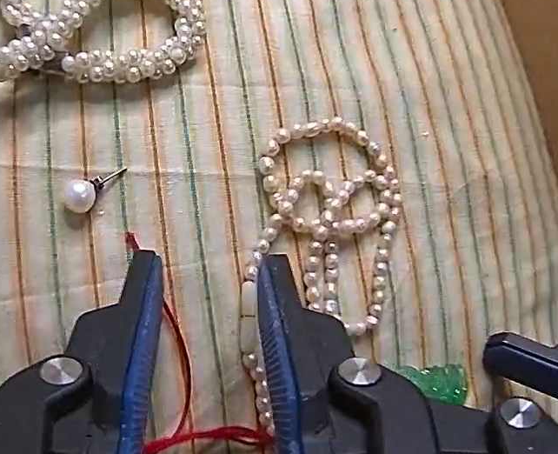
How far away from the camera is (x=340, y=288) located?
15.3 cm

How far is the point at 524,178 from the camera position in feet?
0.614

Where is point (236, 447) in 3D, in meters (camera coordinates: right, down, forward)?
(-0.010, 0.060, 0.135)

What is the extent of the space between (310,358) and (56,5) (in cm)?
11.7

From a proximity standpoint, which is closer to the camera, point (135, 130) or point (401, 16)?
point (135, 130)

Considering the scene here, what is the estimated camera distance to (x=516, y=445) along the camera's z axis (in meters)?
0.069

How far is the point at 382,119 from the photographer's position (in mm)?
166

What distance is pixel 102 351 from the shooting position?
88 millimetres

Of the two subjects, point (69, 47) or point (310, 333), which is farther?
point (69, 47)

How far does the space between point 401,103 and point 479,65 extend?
0.044 metres

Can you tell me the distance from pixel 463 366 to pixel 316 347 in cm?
9.5

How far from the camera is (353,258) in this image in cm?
15.6

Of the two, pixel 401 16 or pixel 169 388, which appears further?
pixel 401 16

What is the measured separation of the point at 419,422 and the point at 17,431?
5.7 centimetres

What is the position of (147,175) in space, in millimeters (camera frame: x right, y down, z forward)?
(-34, -13, 136)

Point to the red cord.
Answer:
(176,342)

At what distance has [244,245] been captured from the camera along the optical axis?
144 mm

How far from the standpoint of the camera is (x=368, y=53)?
6.66 inches
